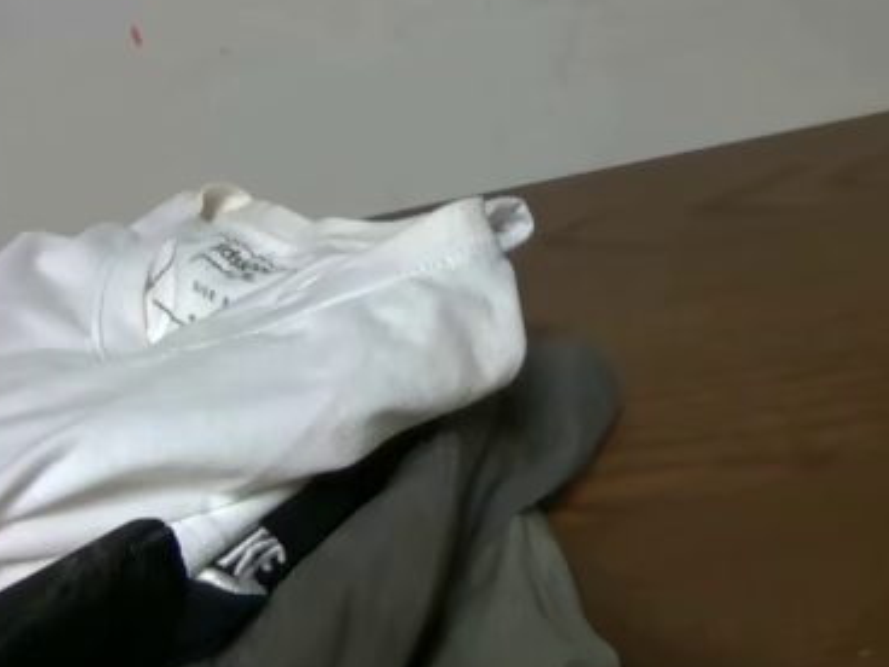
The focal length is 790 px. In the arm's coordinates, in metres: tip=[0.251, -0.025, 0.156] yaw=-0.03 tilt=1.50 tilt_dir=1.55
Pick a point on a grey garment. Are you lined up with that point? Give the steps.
Grey garment: pixel (525, 653)
Where the gripper would land if lowered vertically: below the image
Gap right in the image ~ -0.028 m
Gap up in the image ~ 0.087 m
Image right, in the arm's axes = (cos(yaw), sin(yaw)) = (cos(-0.03), sin(-0.03)) = (1.000, -0.030)
Image up, in the arm's axes = (-sin(yaw), cos(yaw)) = (0.030, 1.000)
Move = gap right * image right + gap up * image up = -0.028 * (1.000, -0.030) + 0.087 * (0.030, 1.000) = (-0.025, 0.088) m
New position = tip + move = (0.251, -0.025) + (-0.025, 0.088) = (0.226, 0.063) m
Length of the move = sqrt((-0.025)**2 + 0.088**2) = 0.091 m
Lined up (within 0.02 m)? 0.091 >= 0.02, so no
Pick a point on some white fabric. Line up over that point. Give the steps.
White fabric: pixel (179, 356)
Where the gripper would land if lowered vertically: below the image
Gap right in the image ~ -0.122 m
Gap up in the image ~ 0.129 m
Image right, in the arm's axes = (cos(yaw), sin(yaw)) = (cos(-0.03), sin(-0.03)) = (1.000, -0.030)
Image up, in the arm's axes = (-sin(yaw), cos(yaw)) = (0.030, 1.000)
Move = gap right * image right + gap up * image up = -0.122 * (1.000, -0.030) + 0.129 * (0.030, 1.000) = (-0.118, 0.133) m
New position = tip + move = (0.251, -0.025) + (-0.118, 0.133) = (0.133, 0.108) m
Length of the move = sqrt((-0.118)**2 + 0.133**2) = 0.178 m
Lined up before the move (within 0.02 m)? 0.178 >= 0.02, so no
